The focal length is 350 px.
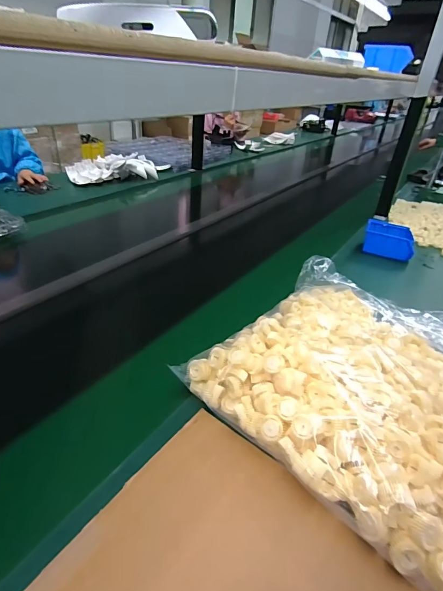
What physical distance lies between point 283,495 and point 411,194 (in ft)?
5.39

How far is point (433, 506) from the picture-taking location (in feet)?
1.34

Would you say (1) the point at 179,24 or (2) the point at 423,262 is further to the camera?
(2) the point at 423,262

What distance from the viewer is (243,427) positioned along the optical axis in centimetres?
46.7

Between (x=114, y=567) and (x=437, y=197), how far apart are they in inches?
70.73

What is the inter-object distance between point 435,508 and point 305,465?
0.504 feet

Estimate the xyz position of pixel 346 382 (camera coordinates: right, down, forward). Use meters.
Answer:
(0.175, 0.121, 0.492)

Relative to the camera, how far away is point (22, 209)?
1310 millimetres

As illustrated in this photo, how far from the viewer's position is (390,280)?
3.080 feet

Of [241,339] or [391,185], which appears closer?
[241,339]

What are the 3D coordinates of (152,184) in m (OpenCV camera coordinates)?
(-0.313, -0.507, 1.566)

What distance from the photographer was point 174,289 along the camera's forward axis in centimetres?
199.8

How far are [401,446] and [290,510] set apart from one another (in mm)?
154

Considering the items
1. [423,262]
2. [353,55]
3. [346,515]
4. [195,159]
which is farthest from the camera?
[195,159]

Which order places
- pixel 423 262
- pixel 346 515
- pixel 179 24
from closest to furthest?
pixel 346 515 → pixel 179 24 → pixel 423 262

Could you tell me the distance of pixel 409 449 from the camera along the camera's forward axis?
42.5 cm

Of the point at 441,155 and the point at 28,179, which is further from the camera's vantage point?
the point at 441,155

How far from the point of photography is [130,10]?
1.467ft

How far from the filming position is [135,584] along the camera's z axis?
343mm

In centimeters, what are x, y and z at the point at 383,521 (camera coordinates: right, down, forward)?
(17.2, 24.0, 37.8)

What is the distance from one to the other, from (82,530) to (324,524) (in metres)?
0.27

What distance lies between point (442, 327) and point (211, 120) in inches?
84.43

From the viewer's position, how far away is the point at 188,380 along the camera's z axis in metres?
0.54
